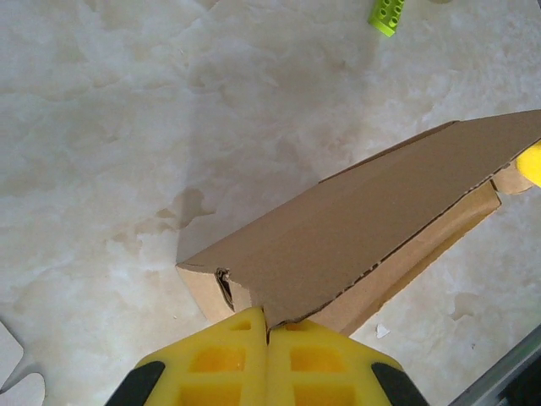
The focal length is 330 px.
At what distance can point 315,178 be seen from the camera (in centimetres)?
31.3

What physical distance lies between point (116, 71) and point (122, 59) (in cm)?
1.2

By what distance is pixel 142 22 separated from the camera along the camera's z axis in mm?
276

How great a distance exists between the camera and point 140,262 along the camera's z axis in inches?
9.88

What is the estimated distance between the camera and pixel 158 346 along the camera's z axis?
0.247 meters

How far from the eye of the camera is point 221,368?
7.2cm

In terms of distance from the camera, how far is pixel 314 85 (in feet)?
1.075

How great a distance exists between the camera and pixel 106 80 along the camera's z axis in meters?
0.261

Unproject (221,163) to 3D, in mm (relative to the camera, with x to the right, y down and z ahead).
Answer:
(-37, -36, 284)

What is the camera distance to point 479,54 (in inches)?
16.62

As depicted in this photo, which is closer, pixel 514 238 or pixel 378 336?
pixel 378 336

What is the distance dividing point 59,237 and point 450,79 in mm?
440

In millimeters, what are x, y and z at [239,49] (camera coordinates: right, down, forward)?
(-23, -144, 304)

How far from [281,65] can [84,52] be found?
0.554ft

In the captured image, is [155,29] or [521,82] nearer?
[155,29]

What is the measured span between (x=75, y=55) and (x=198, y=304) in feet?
0.704

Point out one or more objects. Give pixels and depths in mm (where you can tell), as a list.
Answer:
- green brick (387, 15): 361 mm
- box (372, 219)

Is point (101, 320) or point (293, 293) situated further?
point (101, 320)
